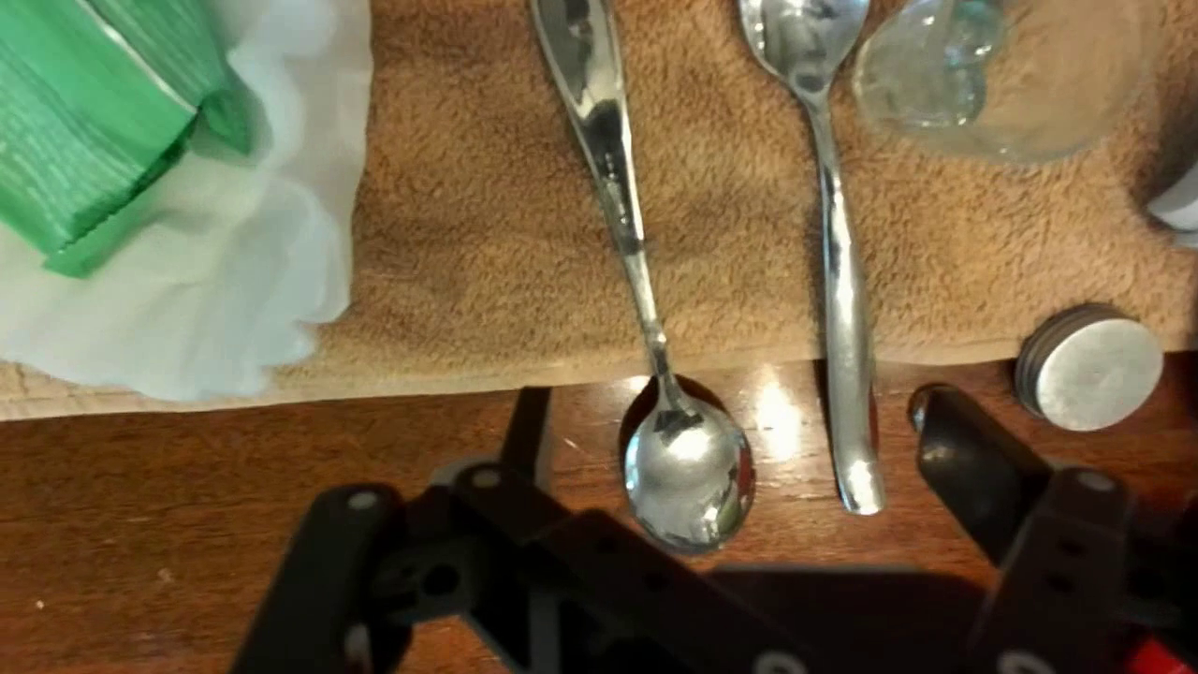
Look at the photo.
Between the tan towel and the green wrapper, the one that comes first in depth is the green wrapper.
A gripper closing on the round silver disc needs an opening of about 1.8 inches.
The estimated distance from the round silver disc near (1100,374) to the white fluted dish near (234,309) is 10.5 inches.
